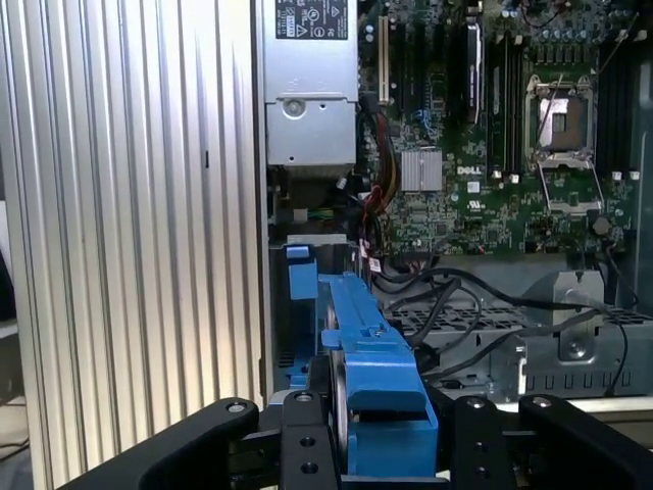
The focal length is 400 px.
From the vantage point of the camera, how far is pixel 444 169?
43.3 cm

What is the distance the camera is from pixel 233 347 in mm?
465

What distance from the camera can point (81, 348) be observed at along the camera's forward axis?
45.2cm

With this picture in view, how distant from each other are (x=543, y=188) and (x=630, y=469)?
414 millimetres

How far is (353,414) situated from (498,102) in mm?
412

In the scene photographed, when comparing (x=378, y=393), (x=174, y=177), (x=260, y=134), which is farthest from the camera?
(x=174, y=177)

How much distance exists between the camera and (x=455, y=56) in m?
0.392

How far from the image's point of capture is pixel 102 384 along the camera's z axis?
45.6cm

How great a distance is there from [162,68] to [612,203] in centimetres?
52.3

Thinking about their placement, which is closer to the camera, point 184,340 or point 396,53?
point 396,53

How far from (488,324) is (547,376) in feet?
0.226

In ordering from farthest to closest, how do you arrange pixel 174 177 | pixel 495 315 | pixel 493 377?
1. pixel 174 177
2. pixel 495 315
3. pixel 493 377

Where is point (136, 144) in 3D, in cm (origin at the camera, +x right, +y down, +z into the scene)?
(-21.2, -11.3, 43.8)

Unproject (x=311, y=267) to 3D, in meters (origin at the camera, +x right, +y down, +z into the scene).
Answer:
(-0.013, 0.015, 0.299)

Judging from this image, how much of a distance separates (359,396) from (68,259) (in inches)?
18.19

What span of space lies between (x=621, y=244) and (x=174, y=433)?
0.521 m

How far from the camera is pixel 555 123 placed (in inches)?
17.06

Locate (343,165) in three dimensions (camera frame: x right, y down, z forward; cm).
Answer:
(1.1, -6.0, 29.3)

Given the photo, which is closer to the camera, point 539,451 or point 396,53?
point 539,451

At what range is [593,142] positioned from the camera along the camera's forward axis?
17.19 inches

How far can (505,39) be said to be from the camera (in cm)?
40.9

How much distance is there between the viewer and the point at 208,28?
0.432 meters
